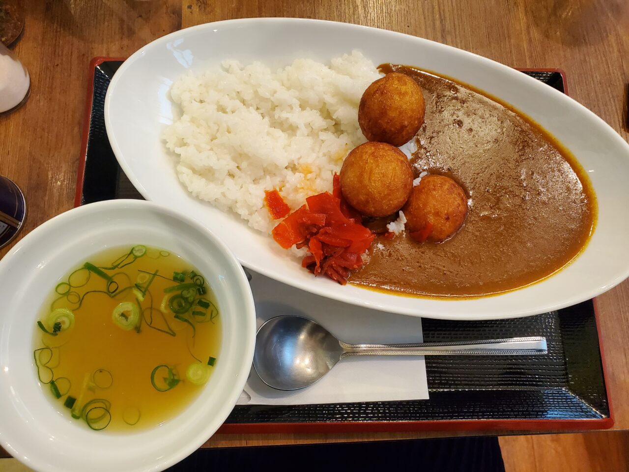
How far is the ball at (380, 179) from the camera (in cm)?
27.7
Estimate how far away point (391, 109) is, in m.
0.272
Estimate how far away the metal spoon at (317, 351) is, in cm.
28.8
